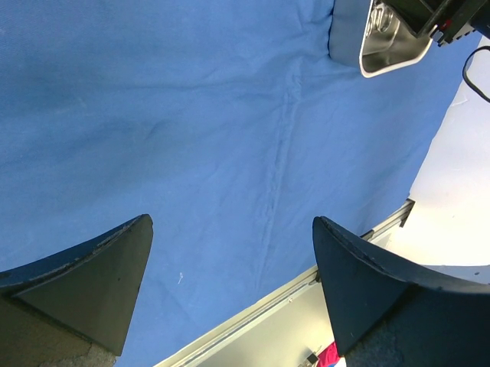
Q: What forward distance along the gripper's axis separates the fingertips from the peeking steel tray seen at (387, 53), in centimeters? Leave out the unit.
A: 29.7
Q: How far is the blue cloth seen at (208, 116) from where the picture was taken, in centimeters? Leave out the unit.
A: 26.6
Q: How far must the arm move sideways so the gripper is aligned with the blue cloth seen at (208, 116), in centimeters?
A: left: 2.8
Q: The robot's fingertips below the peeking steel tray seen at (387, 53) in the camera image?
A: yes
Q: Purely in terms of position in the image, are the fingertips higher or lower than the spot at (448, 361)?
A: higher
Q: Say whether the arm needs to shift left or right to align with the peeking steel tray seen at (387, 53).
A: right
